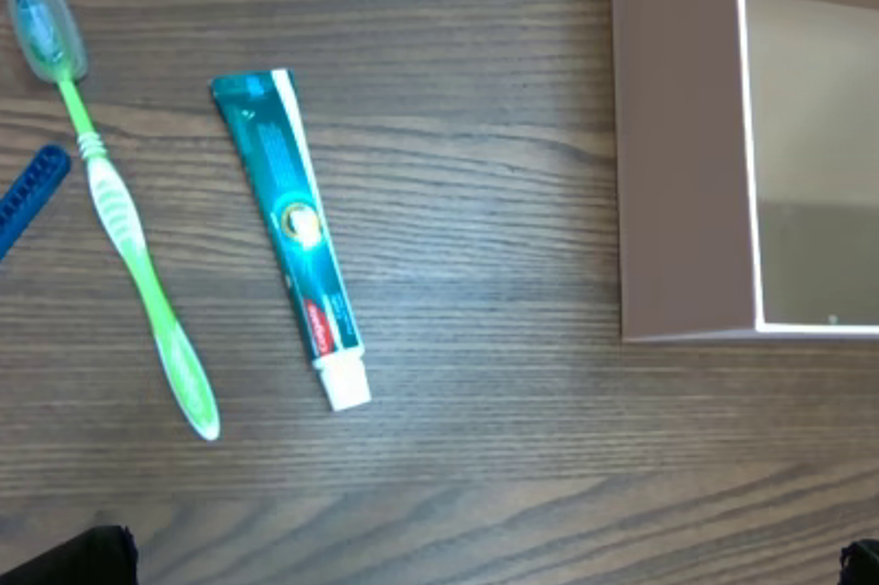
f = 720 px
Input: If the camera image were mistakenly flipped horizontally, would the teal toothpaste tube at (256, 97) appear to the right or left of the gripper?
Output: right
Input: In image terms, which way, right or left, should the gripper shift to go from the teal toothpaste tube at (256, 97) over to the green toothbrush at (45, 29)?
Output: left
